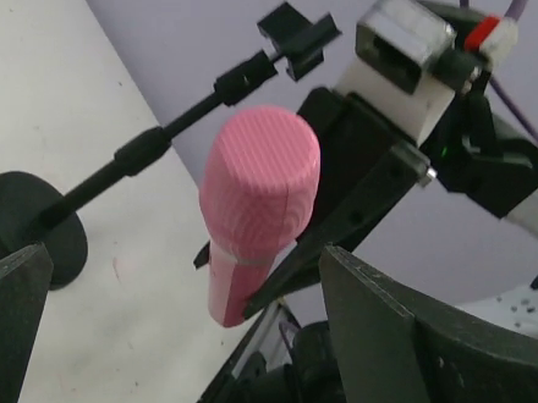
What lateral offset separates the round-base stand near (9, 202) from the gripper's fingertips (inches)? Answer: Left: 5.9 inches.
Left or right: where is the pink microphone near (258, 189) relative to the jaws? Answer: Right.
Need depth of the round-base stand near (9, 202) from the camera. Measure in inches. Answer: Approx. 15.2 inches.
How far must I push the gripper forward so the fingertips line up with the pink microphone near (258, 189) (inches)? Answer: Approx. 1.0 inches.
